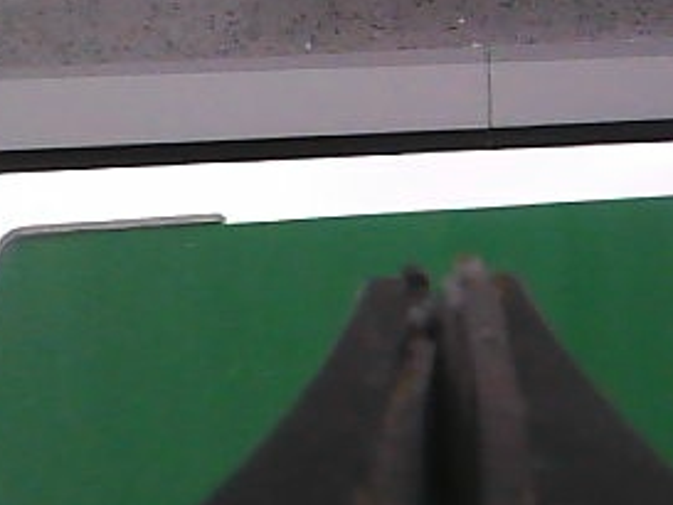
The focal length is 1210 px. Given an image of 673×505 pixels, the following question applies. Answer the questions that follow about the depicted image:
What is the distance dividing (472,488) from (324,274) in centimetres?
29.9

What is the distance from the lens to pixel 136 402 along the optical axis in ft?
1.128

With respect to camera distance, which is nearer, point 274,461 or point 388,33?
point 274,461

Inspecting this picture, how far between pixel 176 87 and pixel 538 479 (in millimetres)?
556

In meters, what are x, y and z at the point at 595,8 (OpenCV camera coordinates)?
(0.124, -0.116, 0.566)

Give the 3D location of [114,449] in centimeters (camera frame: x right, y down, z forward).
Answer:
(-5.6, 4.9, 32.7)

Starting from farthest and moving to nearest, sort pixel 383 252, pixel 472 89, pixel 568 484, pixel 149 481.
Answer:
pixel 472 89, pixel 383 252, pixel 149 481, pixel 568 484

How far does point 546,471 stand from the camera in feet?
0.269

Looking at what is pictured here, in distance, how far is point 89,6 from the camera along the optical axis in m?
0.593

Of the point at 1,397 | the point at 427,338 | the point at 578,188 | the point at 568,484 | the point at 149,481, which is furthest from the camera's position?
the point at 578,188

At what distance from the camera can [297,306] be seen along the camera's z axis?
1.238 feet

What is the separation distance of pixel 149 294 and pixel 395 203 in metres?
0.203

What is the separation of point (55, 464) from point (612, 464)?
259mm

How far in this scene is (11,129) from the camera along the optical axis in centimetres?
64.4

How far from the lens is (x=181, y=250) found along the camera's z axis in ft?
1.360

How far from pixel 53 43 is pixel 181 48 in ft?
0.208

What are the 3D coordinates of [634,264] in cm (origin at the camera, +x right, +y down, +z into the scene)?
(9.3, 0.4, 37.7)

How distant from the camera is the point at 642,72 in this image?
0.591 m

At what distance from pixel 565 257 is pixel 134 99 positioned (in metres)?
0.310

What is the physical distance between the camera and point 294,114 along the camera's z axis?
0.623 m

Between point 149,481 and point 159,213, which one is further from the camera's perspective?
point 159,213

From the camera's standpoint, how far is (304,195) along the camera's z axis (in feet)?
1.924

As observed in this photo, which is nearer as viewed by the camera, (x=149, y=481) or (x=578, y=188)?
(x=149, y=481)
